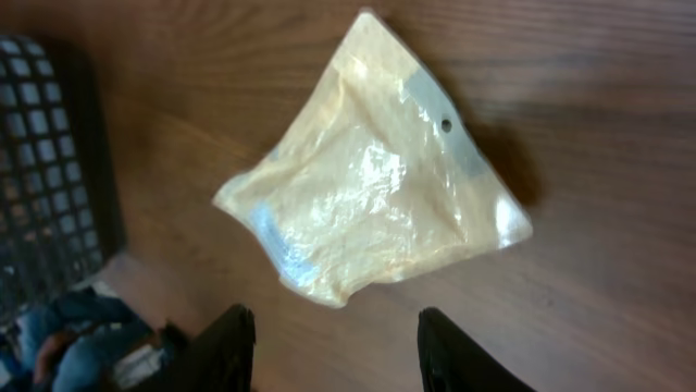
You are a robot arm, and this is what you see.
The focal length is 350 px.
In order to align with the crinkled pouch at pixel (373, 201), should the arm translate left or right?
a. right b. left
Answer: a
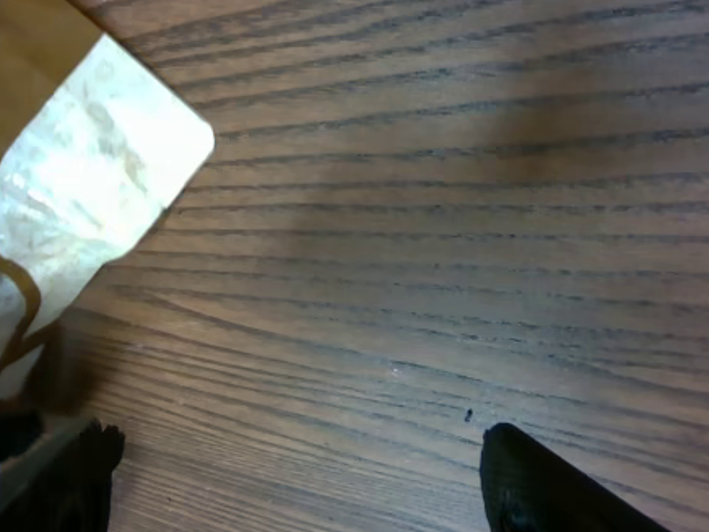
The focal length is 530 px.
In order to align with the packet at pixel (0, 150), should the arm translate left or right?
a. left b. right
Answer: a
